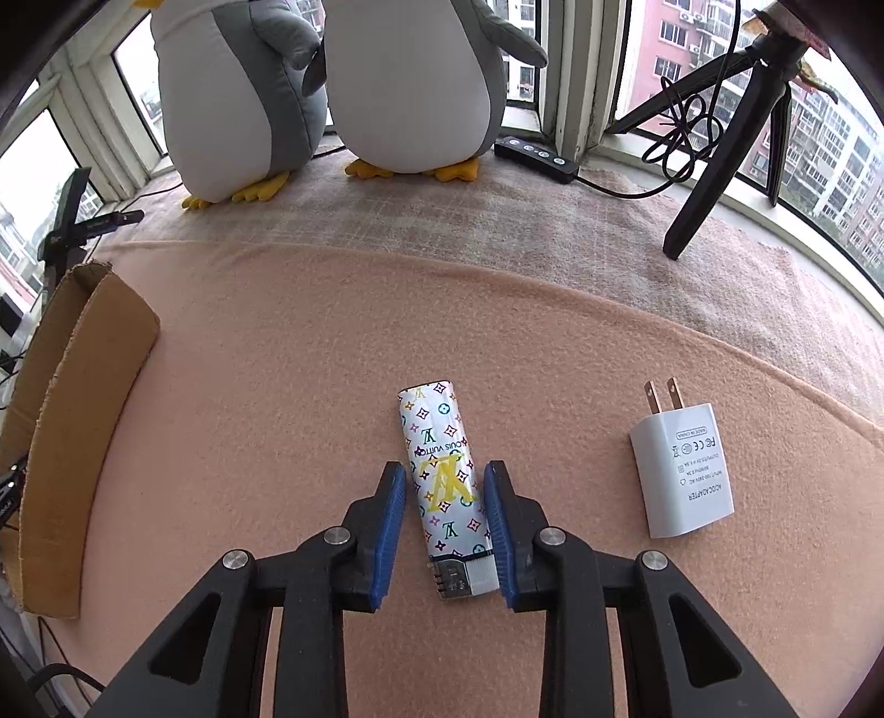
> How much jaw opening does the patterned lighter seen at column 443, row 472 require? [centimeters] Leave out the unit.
2.2
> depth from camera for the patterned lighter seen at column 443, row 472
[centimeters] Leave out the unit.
11.7
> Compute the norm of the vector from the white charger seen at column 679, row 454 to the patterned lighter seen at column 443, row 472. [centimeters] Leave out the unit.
8.8
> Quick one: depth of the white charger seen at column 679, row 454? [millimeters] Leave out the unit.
101
